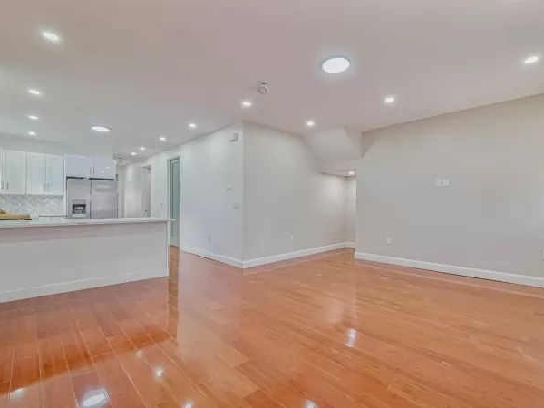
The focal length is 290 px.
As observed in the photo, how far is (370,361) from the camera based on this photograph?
2014mm

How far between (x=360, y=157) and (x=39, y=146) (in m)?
7.07

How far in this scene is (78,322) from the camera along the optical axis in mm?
2766

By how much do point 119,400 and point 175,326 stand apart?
3.24 ft

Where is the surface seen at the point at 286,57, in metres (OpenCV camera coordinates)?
(0.15, -1.44, 2.82)

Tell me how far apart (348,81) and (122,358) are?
3.43 metres

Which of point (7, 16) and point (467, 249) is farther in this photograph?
point (467, 249)

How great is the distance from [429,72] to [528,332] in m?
2.71

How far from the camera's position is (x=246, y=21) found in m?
2.28

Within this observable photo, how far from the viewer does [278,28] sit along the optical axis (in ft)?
7.73

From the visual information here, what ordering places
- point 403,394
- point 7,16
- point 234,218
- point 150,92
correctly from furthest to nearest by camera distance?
point 234,218, point 150,92, point 7,16, point 403,394

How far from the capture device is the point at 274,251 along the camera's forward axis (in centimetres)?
549

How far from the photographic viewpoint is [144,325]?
2.66 meters

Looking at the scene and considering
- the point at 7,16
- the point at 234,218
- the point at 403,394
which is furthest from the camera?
the point at 234,218

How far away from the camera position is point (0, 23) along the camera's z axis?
2412 mm

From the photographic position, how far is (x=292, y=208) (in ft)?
19.1

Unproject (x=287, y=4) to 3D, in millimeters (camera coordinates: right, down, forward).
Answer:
(119, -1438, 2063)

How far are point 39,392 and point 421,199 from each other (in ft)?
16.9

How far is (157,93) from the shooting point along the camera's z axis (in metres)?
3.82

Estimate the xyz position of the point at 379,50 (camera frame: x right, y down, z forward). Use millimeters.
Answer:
(1011, -1439, 2646)

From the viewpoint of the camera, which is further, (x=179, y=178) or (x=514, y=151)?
(x=179, y=178)

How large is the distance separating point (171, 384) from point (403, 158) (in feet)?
15.8

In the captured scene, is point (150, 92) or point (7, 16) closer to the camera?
point (7, 16)
